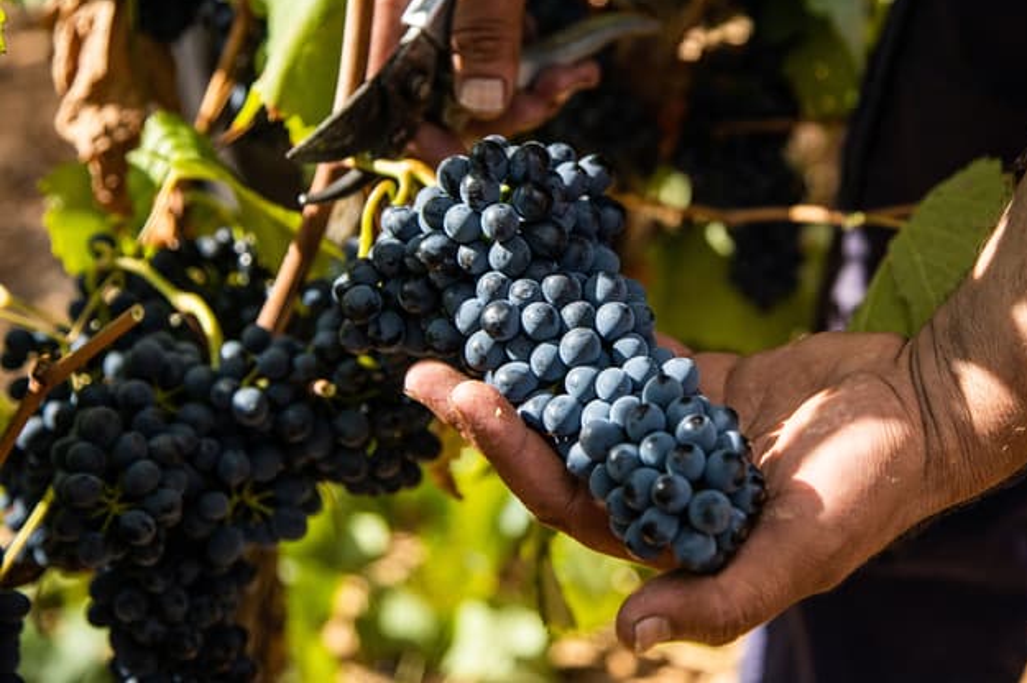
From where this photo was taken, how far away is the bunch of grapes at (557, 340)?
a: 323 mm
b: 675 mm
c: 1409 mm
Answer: b
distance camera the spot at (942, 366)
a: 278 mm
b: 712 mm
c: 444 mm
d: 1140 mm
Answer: b
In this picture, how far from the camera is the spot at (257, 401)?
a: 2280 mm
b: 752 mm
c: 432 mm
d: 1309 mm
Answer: b
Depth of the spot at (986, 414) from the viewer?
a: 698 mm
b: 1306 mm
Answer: a
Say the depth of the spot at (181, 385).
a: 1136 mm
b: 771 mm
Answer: b
